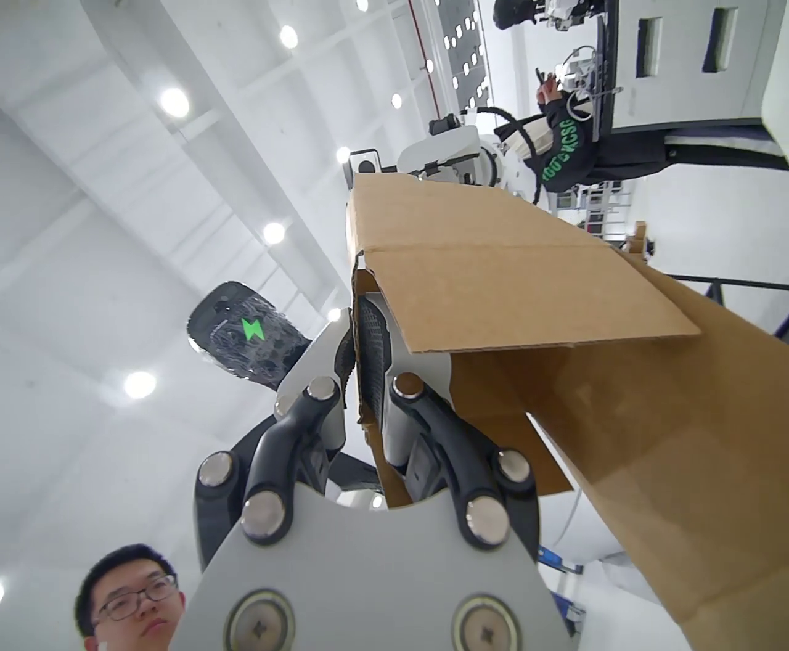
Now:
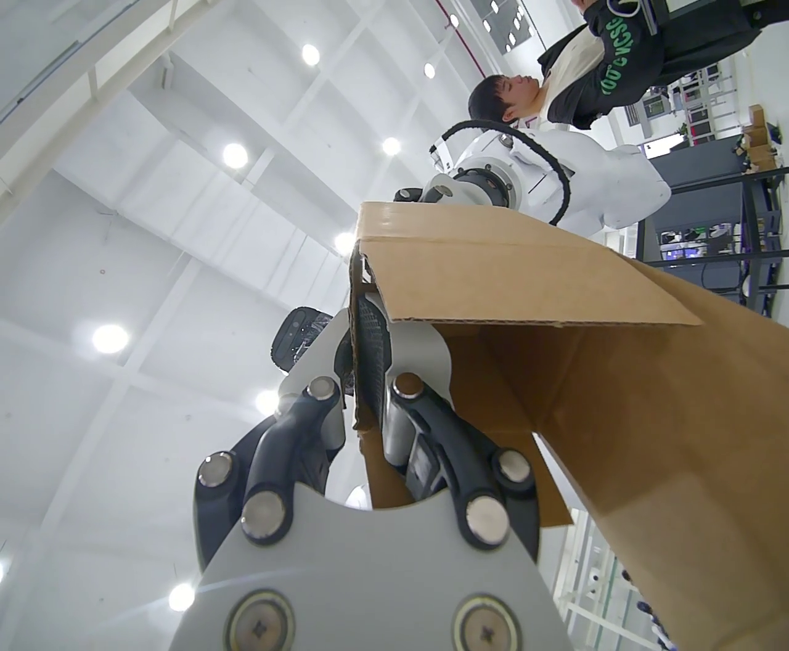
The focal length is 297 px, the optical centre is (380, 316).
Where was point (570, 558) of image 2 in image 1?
hidden
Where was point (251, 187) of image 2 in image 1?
[184, 142]
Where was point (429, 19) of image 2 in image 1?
[409, 55]
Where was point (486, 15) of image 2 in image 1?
[457, 73]
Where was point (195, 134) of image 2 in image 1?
[136, 64]
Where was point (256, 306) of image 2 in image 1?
[151, 273]
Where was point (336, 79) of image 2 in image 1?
[307, 71]
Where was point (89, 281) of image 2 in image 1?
out of view
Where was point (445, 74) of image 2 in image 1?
[409, 111]
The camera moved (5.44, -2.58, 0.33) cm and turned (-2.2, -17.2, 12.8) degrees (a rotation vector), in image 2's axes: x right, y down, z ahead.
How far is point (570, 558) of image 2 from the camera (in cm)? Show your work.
Match in image 1: hidden, so can't triangulate
Estimated depth ≈ 401.6 cm
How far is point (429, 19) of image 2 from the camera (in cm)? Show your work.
Match in image 1: (409, 55)
Lens distortion: too large to triangulate
Estimated depth ≈ 465.5 cm
